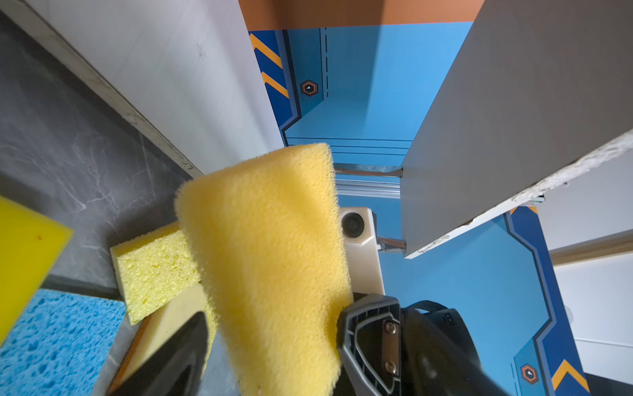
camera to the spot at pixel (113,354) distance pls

approx. 20.6 centimeters

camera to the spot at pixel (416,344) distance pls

approx. 9.1 centimeters

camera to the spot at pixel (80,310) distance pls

approx. 16.2 centimeters

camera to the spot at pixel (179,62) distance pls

approx. 17.4 centimeters

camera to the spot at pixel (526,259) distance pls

approx. 83.2 centimeters

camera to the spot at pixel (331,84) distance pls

approx. 54.5 centimeters

